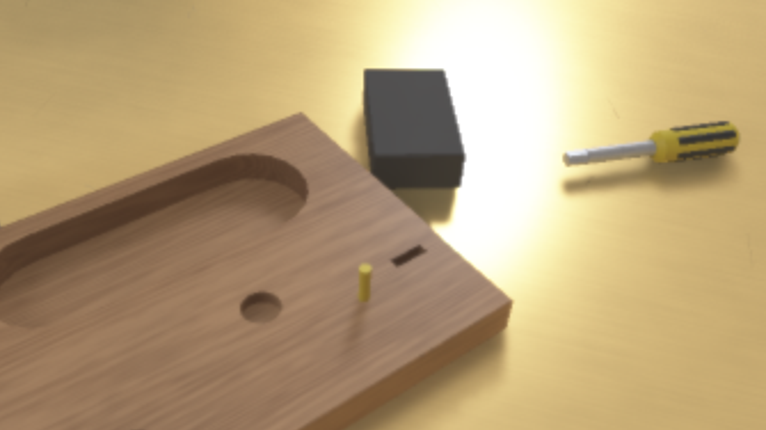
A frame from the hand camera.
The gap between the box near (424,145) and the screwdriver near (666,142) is 49 mm.
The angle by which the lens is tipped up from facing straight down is 47°.
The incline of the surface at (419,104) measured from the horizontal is 0°.
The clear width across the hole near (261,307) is 15 mm.
